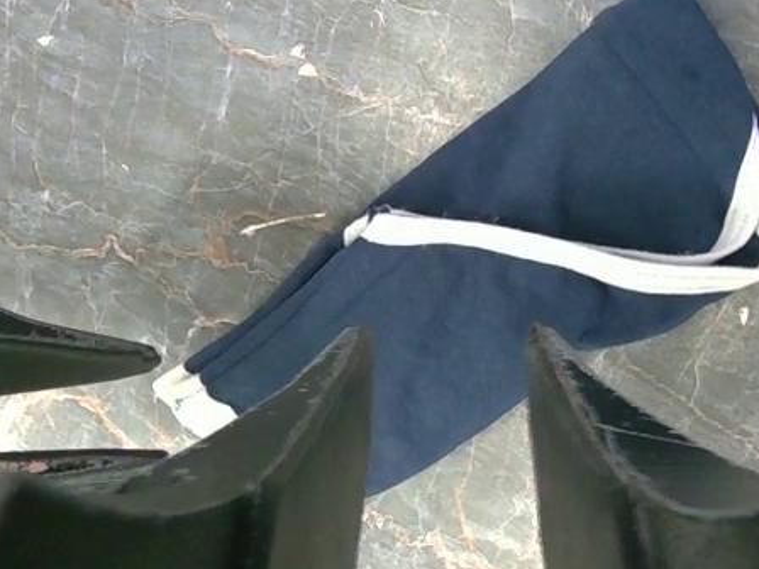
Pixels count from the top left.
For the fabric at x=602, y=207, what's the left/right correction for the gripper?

right by 0.05 m

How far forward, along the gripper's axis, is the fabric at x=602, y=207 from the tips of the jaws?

0.07 m

